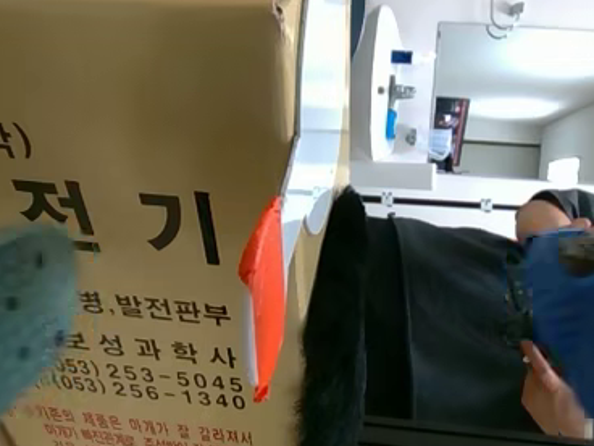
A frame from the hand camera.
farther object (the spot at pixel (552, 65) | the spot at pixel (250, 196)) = spot at pixel (552, 65)
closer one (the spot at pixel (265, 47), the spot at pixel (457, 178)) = spot at pixel (265, 47)
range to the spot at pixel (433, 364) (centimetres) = 89.2
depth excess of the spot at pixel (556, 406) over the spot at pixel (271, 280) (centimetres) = 69.1
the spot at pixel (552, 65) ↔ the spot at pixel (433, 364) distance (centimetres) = 200.1
